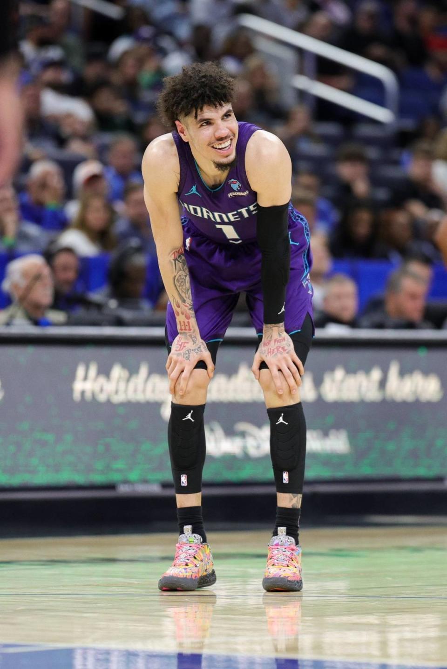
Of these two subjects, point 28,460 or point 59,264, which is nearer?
point 28,460

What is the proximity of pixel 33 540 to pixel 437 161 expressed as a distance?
7395mm

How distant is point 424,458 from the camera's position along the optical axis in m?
7.18

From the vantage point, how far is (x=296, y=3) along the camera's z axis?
15156 mm

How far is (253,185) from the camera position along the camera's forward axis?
13.7 ft

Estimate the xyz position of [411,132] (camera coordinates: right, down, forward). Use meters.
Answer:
(2.13, -2.29, 13.85)

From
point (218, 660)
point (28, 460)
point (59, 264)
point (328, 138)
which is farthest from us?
point (328, 138)

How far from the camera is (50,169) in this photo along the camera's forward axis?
9.26m

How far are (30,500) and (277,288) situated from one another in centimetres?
253

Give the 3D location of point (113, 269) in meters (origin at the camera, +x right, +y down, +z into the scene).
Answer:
(-0.71, -0.42, 7.91)

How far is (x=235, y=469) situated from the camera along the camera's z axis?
22.2 feet

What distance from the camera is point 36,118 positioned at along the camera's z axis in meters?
10.6

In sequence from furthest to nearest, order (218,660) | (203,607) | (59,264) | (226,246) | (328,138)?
(328,138)
(59,264)
(226,246)
(203,607)
(218,660)

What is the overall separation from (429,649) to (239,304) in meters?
4.78

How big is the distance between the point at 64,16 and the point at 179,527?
8.89 metres

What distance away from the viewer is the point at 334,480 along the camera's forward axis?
697 centimetres

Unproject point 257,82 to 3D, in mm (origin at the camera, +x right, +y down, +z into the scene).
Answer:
(350, -2582, 12516)

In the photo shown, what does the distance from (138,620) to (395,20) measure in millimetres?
13147

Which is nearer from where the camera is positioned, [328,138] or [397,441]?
[397,441]

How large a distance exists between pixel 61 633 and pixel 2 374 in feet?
10.3

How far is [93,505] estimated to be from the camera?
253 inches

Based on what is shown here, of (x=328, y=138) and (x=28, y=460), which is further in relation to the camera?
(x=328, y=138)

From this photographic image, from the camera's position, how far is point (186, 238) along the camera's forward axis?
4512 mm
